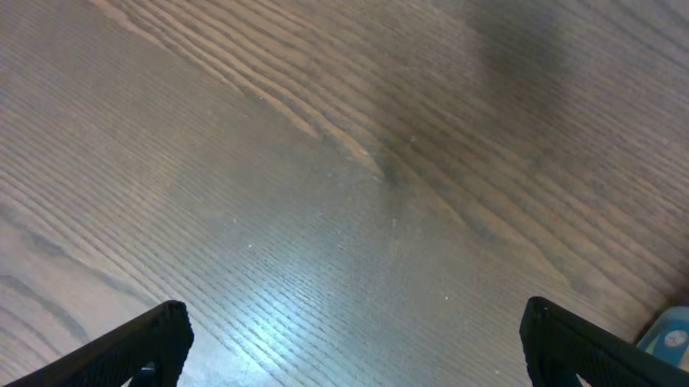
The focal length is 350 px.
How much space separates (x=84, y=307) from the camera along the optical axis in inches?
11.33

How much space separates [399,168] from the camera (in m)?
0.28

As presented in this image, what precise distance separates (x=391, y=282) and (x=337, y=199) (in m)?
0.08

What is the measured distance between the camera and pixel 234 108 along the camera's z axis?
0.29 metres

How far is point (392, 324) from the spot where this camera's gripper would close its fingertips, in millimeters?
189

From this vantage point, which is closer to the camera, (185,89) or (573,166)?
(573,166)

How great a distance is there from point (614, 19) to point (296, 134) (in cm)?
26.7

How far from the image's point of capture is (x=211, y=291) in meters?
0.28

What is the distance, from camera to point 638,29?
27.1cm

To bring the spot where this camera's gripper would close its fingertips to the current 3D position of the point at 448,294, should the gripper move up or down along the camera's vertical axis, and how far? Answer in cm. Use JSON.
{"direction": "down", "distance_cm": 4.3}

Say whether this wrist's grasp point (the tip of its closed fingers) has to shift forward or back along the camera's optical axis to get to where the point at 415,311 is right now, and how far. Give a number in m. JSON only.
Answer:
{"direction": "forward", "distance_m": 0.172}

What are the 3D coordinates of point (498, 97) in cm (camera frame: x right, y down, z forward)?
(12.0, -7.7, 27.5)

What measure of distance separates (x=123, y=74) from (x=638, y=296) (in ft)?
1.48

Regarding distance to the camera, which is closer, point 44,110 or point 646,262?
point 646,262

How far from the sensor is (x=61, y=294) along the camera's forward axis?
0.952ft

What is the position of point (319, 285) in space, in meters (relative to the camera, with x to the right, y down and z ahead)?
(-0.022, 0.072, 0.275)

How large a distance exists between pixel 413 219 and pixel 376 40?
15.0 cm

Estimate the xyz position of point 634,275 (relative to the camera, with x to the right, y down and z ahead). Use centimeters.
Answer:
(21.4, 6.1, 25.7)

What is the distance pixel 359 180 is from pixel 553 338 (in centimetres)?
20.7

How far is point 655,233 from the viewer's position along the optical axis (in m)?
0.26

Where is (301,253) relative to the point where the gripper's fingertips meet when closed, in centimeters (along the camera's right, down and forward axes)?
(-3.5, 1.3, 18.2)

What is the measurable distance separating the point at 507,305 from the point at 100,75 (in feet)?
1.27

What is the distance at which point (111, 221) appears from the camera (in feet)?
0.96

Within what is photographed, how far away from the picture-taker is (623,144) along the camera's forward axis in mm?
265

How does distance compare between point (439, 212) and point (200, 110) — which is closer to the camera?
point (439, 212)
